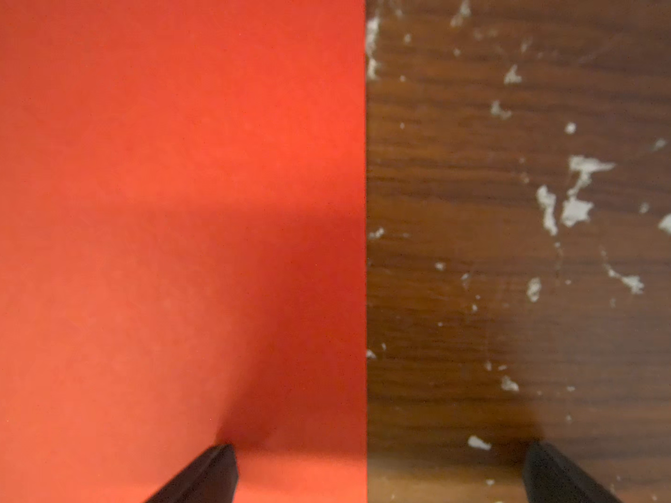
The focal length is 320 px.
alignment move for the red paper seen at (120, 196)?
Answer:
left 62 mm / up 71 mm
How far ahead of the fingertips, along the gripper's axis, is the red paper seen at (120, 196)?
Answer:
16 mm
